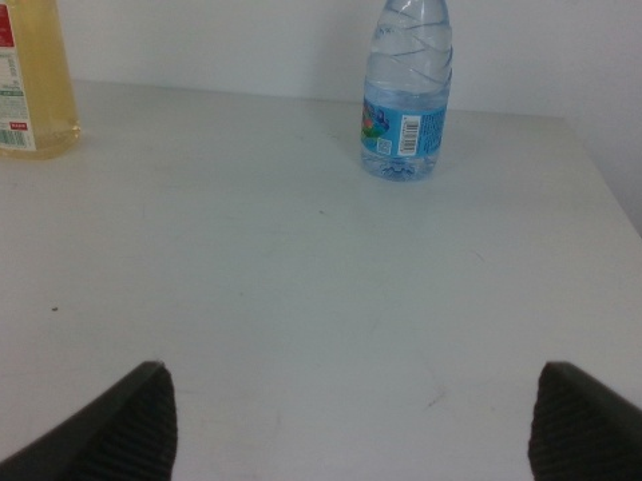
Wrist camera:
lens-to-juice bottle near x=14, y=80 distance:
0.438 metres
lens-to-pixel x=72, y=112 distance:
0.495 metres
lens-to-pixel x=86, y=79 distance:
0.626 metres
lens-to-pixel x=36, y=78 distance:
0.447 metres
